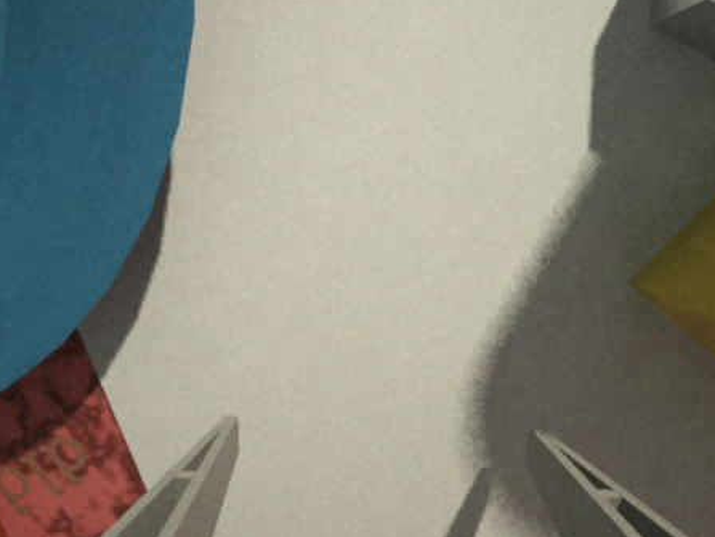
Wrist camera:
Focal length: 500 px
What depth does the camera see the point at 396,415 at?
4.9 in.

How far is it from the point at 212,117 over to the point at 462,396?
3.4 in.

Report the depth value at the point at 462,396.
4.8 in.

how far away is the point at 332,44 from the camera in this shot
4.2 in.

